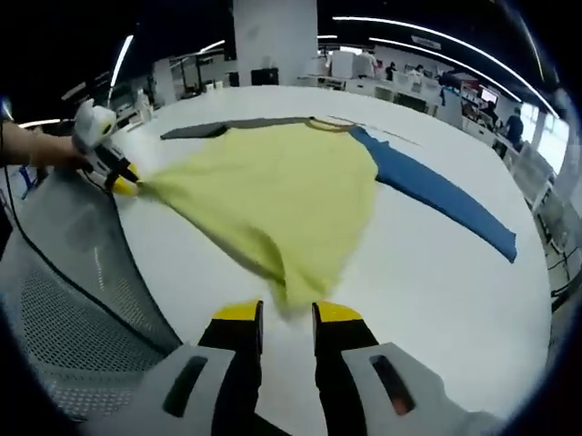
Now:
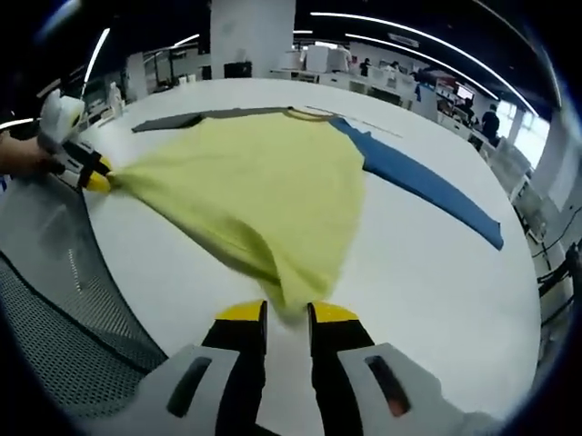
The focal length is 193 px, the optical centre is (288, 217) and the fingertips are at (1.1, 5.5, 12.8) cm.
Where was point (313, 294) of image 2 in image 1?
[314, 296]
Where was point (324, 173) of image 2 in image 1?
[337, 183]
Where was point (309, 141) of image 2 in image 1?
[327, 151]
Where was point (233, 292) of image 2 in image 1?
[245, 291]
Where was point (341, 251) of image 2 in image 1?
[343, 258]
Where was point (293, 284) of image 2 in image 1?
[296, 286]
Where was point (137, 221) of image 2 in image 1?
[164, 224]
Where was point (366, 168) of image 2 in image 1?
[379, 178]
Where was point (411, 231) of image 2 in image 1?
[418, 241]
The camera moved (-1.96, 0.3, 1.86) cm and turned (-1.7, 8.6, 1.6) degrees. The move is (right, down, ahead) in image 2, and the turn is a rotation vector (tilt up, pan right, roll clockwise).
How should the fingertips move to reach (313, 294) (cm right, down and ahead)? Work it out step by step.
Match in image 1: (314, 296)
Lens distortion: small
Without the rotation = (314, 296) rotated by (1.7, -8.6, -1.6) degrees = (287, 288)
Shift in x = 287 - 313 = -26 px
Pixels from centre = 287 - 288 = -1 px
Depth = (focal length * move right - pixels from centre * move ahead) / shift = (193 * (-1.96) - (-1) * 1.86) / (-26) = (-378.28 - (-1.86)) / (-26) = -376.42 / (-26) = 14.5 cm
Right of the camera ≈ 2.0 cm
Down from the camera ≈ 6.1 cm
Offset = (right, down, depth) - fingertips = (2.0, 6.1, 14.5) - (1.1, 5.5, 12.8) = (0.9, 0.6, 1.7) cm
Between the fingers? no
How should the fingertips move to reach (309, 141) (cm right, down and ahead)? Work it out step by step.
Match in image 1: (327, 151)
Lens distortion: small
Without the rotation = (327, 151) rotated by (1.7, -8.6, -1.6) degrees = (296, 145)
Shift in x = 296 - 309 = -13 px
Pixels from centre = 296 - 288 = 8 px
Depth = (focal length * move right - pixels from centre * move ahead) / shift = (193 * (-1.96) - 8 * 1.86) / (-13) = (-378.28 - 14.88) / (-13) = -393.16 / (-13) = 30.2 cm
Right of the camera ≈ 3.6 cm
Down from the camera ≈ -12.8 cm
Offset = (right, down, depth) - fingertips = (3.6, -12.8, 30.2) - (1.1, 5.5, 12.8) = (2.5, -18.3, 17.4) cm
Between the fingers? no
